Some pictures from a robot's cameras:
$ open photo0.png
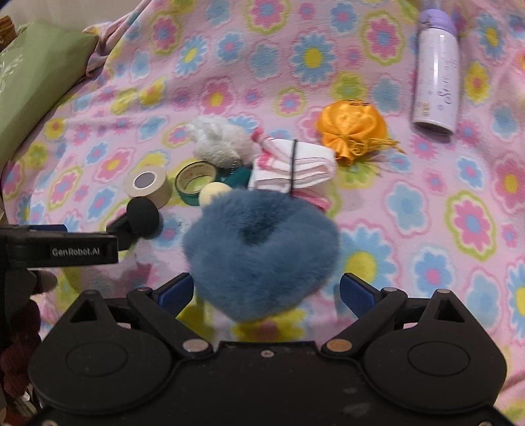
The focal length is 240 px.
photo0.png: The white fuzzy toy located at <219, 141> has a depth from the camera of 22.7 cm.
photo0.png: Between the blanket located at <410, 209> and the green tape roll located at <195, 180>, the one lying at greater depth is the green tape roll.
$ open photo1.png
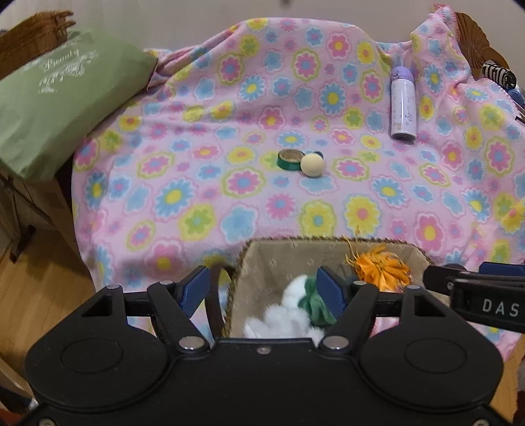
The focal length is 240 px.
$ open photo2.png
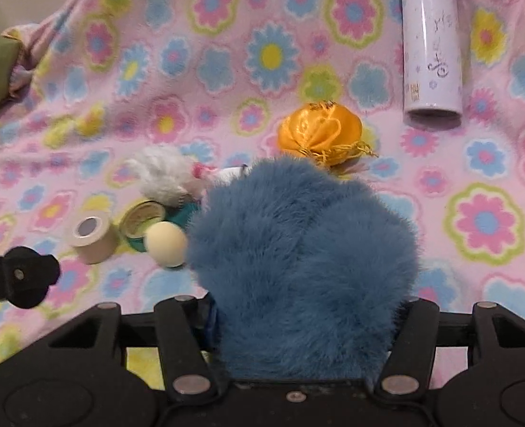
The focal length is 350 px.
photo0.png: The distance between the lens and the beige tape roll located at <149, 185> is 23.1 cm.
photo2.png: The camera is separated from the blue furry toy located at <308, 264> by 10.1 cm.
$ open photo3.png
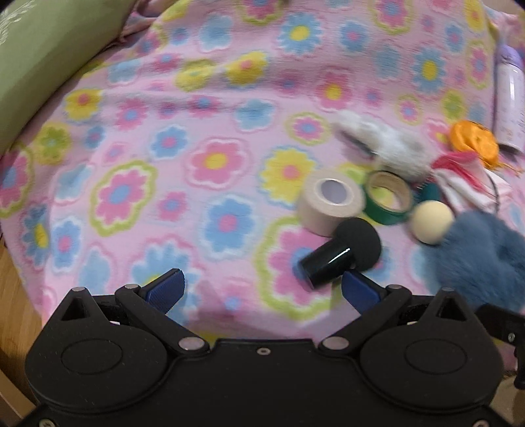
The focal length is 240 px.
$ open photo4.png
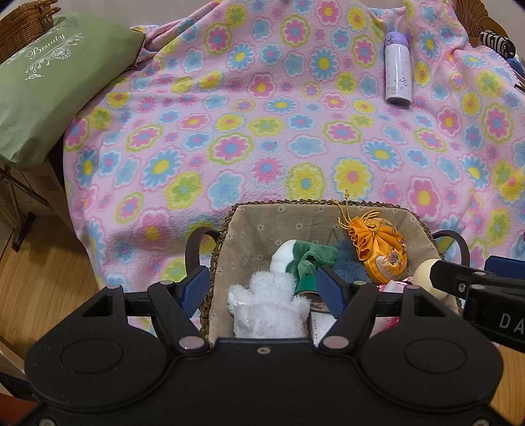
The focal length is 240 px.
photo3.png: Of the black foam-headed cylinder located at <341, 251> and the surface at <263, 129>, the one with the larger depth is the surface at <263, 129>.
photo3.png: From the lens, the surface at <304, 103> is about 27.8 cm away.
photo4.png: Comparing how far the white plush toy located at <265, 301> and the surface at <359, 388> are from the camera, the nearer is the surface at <359, 388>.
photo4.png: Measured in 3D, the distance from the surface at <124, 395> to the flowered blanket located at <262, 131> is 40.2 cm.
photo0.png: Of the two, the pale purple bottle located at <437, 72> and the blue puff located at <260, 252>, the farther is the pale purple bottle.
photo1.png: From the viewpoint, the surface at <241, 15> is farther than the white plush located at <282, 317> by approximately 22.9 cm.
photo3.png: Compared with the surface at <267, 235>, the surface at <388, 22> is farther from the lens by 3.5 cm.
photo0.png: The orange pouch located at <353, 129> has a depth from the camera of 23.3 cm.
